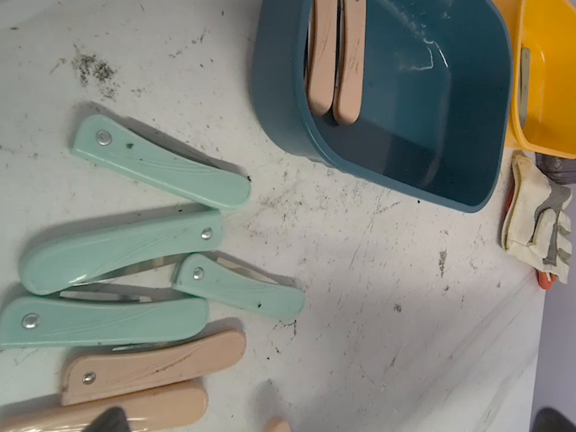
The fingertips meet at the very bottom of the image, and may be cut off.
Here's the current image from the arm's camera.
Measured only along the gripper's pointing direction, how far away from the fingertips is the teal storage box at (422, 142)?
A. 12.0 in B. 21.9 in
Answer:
A. 12.0 in
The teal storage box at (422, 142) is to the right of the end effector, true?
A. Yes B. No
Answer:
A. Yes
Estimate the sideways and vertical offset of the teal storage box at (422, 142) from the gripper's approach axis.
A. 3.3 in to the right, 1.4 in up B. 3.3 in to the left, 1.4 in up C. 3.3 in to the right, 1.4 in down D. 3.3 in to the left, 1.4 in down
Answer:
C. 3.3 in to the right, 1.4 in down
